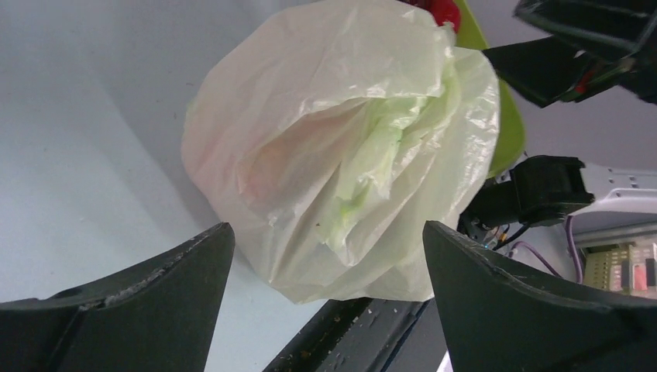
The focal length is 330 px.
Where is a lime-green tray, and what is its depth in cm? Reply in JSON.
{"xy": [471, 40], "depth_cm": 58.5}
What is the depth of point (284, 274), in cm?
21.9
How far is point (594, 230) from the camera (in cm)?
71.9
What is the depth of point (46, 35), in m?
0.25
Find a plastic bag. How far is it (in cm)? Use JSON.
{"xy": [343, 120], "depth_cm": 19.2}
